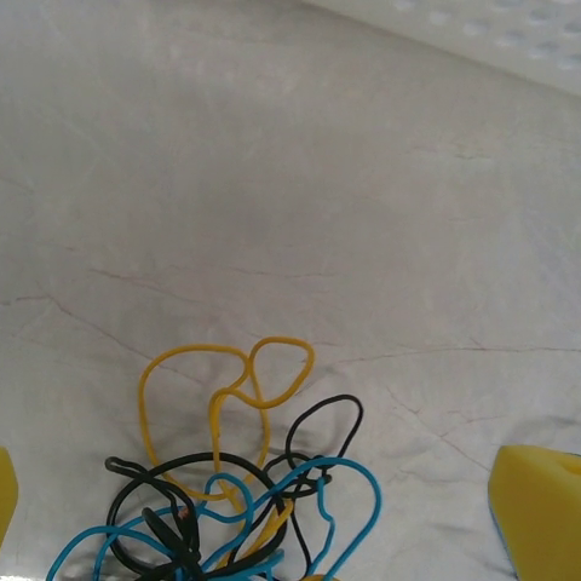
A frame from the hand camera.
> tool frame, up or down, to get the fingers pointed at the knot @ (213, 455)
Down.
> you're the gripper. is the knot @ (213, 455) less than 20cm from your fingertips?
Yes.
